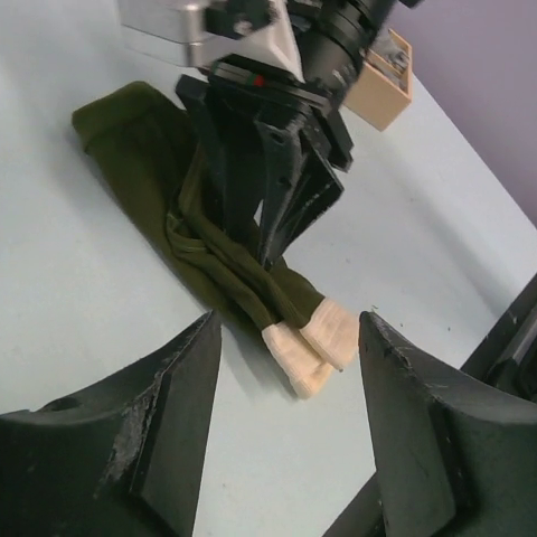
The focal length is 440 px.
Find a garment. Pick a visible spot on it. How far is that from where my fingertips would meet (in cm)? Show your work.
Where the fingertips would meet: at (288, 324), depth ≈ 14.9 cm
Garment: at (139, 137), depth ≈ 29.7 cm
Forward = object depth - fingertip depth = 29.7 - 14.9 = 14.8 cm
Right of the fingertips ≈ -10.4 cm
Down from the fingertips ≈ -11.0 cm
Total distance = sqrt(forward^2 + right^2 + down^2) = sqrt(14.8^2 + (-10.4)^2 + (-11.0)^2) = 21.2 cm
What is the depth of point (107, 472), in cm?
6.2
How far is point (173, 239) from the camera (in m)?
0.278
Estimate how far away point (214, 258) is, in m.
0.283
